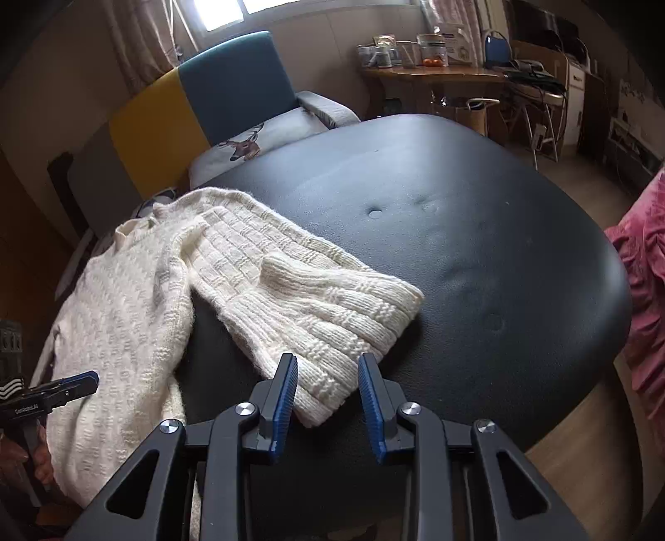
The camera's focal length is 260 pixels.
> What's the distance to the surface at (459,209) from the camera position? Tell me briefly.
Roughly 9 inches.
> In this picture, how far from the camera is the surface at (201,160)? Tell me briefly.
Around 29 inches.
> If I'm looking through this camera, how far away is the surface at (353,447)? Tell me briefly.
I'd estimate 6 inches.
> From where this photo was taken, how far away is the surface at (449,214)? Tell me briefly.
Depth: 9 inches.
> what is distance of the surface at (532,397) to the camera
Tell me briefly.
It's roughly 5 inches from the lens.
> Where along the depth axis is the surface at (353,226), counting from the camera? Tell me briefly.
I'd say 10 inches.
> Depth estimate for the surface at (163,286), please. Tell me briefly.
Roughly 9 inches from the viewpoint.
